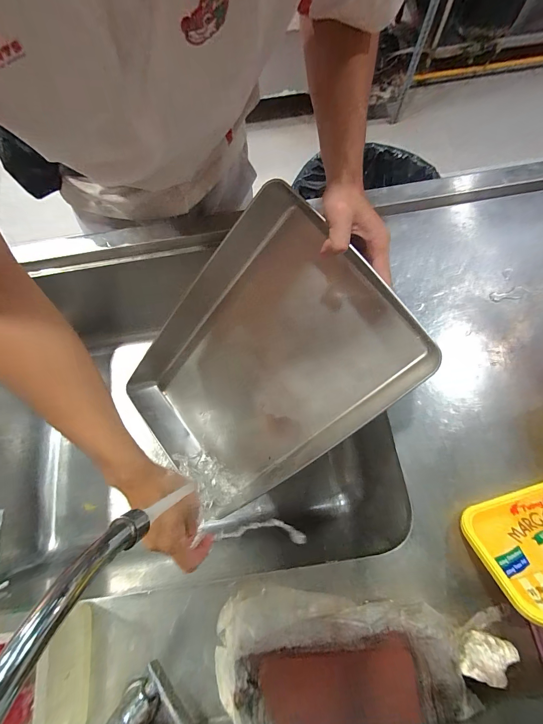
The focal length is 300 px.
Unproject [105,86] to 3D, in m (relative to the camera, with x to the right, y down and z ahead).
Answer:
(-0.140, -0.233, 0.252)

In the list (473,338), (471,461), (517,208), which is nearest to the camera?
(471,461)

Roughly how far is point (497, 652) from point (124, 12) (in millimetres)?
644

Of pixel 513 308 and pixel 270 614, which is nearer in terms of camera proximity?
pixel 270 614

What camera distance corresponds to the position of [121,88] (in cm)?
25.8

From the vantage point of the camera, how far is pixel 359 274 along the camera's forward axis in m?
0.364

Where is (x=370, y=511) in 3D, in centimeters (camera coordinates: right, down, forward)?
(17.2, 25.8, 51.6)

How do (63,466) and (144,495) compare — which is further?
(63,466)

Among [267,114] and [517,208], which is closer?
[267,114]

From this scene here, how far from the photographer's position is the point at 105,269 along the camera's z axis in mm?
750

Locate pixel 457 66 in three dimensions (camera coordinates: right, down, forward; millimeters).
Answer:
(938, -1493, 1510)

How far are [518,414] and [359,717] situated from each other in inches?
15.59

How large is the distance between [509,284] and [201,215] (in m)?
0.524

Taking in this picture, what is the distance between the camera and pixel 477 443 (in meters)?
0.410

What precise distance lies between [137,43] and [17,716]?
64.5 cm

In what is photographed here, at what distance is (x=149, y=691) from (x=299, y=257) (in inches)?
20.17

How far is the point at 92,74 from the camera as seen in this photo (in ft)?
0.786

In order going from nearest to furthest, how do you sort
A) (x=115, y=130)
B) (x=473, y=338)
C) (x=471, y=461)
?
(x=115, y=130) < (x=471, y=461) < (x=473, y=338)

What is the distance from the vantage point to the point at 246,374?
0.475 m

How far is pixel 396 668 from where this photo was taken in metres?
0.297

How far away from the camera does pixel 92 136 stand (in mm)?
305

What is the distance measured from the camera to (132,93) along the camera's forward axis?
0.869ft

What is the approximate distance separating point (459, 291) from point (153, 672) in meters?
0.628
